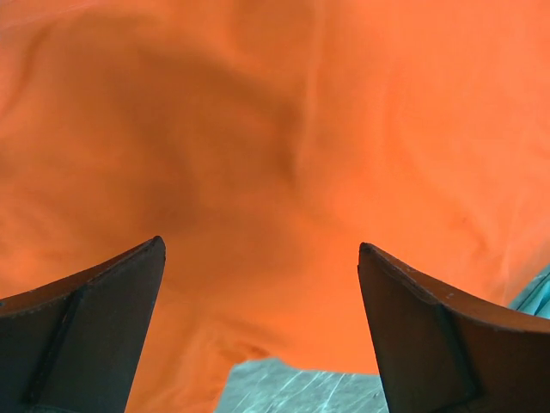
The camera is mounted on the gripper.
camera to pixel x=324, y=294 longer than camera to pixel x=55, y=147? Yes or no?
Yes.
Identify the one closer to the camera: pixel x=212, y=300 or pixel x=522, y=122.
Pixel x=212, y=300, by the look of it.
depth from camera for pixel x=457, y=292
Maybe 91 millimeters.
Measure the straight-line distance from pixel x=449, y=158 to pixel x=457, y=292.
Estimated: 234 millimeters.
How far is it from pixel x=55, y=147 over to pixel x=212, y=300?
It's about 144 millimeters.
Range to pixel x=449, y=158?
The camera is 290 millimeters from pixel x=449, y=158.
